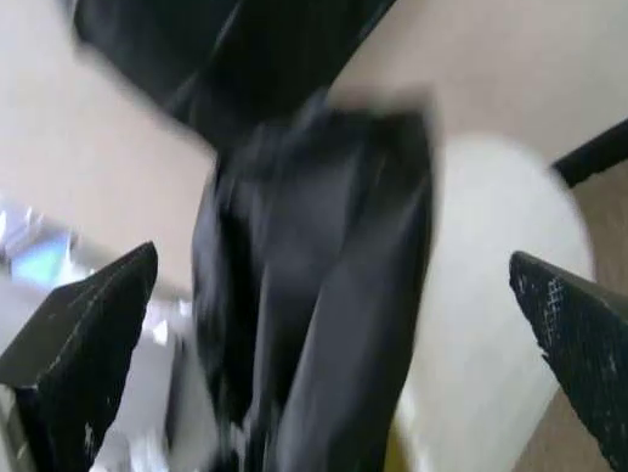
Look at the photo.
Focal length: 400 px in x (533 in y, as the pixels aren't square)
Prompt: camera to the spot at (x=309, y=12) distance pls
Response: 15.5 inches

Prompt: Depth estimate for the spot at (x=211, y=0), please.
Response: 14.9 inches

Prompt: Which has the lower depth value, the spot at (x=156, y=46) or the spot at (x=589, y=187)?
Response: the spot at (x=156, y=46)

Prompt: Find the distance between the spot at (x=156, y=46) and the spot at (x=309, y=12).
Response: 6.4 inches

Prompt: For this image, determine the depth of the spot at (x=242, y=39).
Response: 15.8 inches

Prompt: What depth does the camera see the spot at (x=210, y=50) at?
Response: 16.1 inches

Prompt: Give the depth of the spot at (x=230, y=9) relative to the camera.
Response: 15.1 inches

